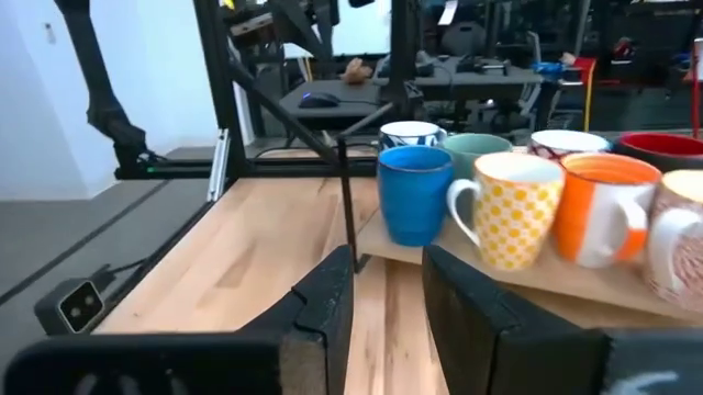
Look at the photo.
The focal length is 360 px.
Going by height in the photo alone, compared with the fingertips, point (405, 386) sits lower.
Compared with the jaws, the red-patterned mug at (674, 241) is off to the right.
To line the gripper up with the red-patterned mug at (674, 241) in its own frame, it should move 24.0cm right and 7.5cm down.
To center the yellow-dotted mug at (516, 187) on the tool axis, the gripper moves 13.3cm right and 4.8cm down.
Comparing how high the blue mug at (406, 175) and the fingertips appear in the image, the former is higher.
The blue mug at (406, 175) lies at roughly 36.9cm from the camera.
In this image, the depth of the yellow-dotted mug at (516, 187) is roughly 32.3cm.
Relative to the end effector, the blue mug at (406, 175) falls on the right.
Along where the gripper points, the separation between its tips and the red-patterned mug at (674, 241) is 15.5cm.
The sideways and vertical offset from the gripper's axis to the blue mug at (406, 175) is 3.9cm right and 5.1cm down.
